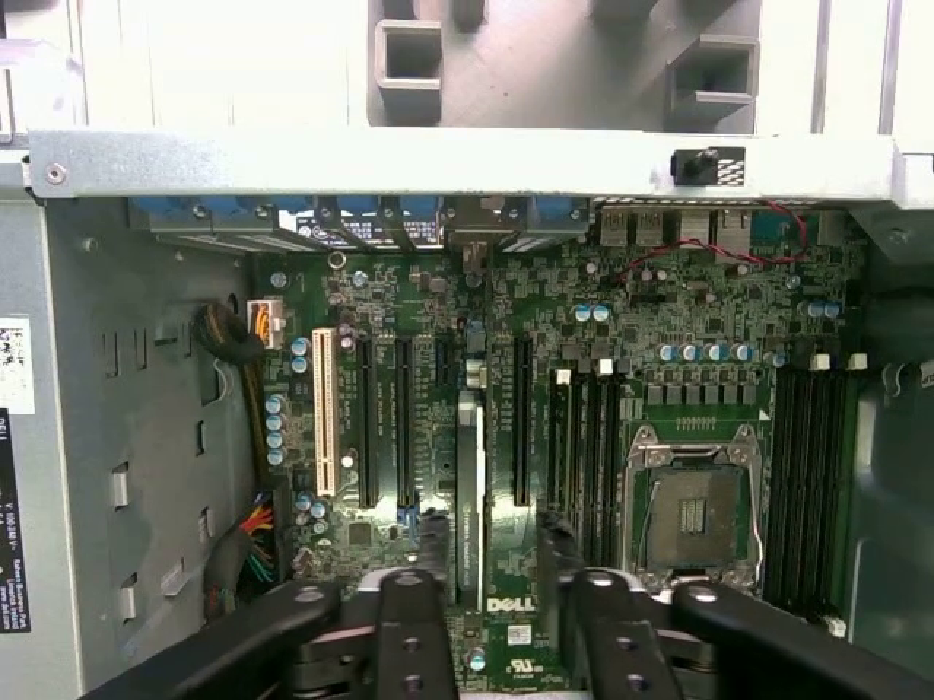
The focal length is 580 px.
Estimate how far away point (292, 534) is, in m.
0.303
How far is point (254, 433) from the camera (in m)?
0.301
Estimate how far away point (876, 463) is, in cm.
30.5
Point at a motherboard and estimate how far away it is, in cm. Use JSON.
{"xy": [591, 379], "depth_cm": 30.3}
